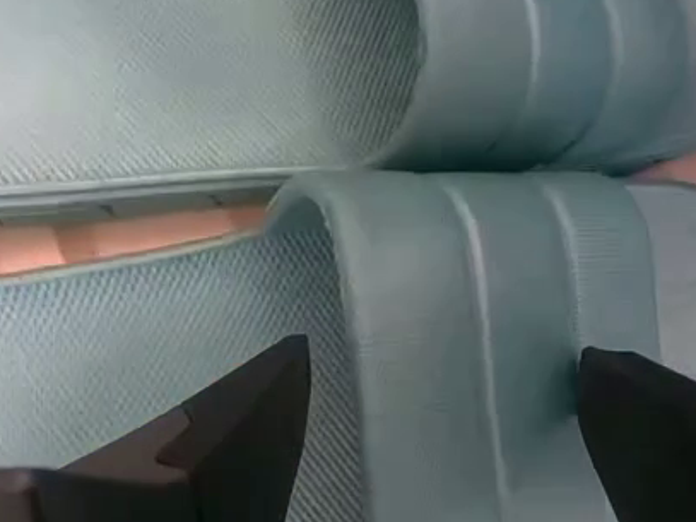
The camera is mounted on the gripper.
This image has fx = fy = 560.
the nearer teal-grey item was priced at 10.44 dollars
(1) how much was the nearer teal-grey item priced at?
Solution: 10.44 dollars
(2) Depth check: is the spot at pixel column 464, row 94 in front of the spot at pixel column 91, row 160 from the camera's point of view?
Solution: yes
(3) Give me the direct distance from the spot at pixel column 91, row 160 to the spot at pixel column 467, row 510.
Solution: About 10.9 cm.
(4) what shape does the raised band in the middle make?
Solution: a curved arch
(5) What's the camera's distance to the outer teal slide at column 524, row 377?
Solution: Close to 9.9 cm.
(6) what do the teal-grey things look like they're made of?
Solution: rubber or soft foam
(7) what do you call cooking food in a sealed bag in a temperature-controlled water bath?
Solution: sous vide
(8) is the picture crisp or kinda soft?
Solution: kinda soft and a bit blurry
